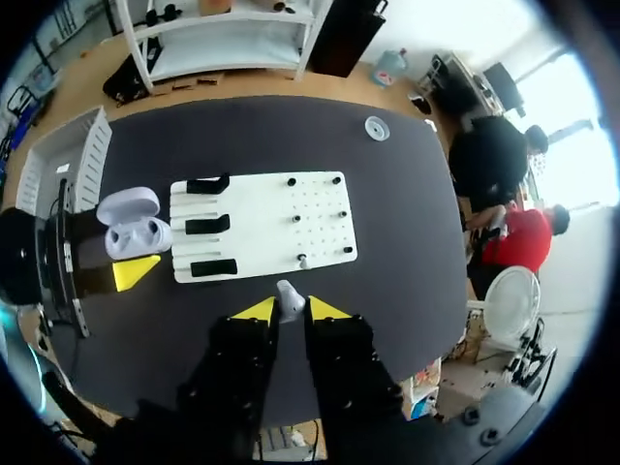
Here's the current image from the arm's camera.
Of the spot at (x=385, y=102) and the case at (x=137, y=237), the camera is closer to the case at (x=137, y=237).
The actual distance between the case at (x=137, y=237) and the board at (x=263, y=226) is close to 8.4 in.
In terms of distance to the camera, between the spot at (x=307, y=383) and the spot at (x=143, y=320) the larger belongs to the spot at (x=307, y=383).
